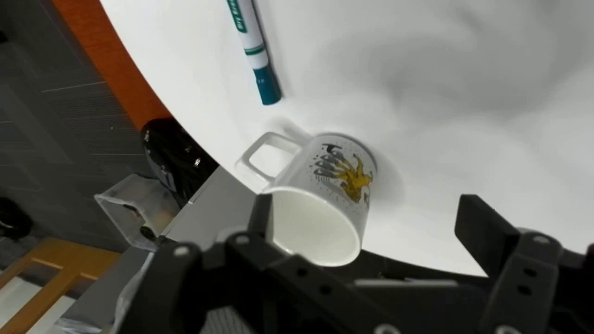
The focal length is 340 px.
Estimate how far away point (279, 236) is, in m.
0.32
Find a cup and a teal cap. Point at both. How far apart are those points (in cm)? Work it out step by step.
Cup: at (318, 189), depth ≈ 26.5 cm
Teal cap: at (267, 81), depth ≈ 30.4 cm
Difference across the image ≈ 10.3 cm
Depth difference = 30.4 - 26.5 = 3.9 cm
Total distance = √(difference across the image² + depth difference²) = √(10.3² + 3.9²) = 11.0 cm
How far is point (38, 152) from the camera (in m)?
2.53
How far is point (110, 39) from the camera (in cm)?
144.5
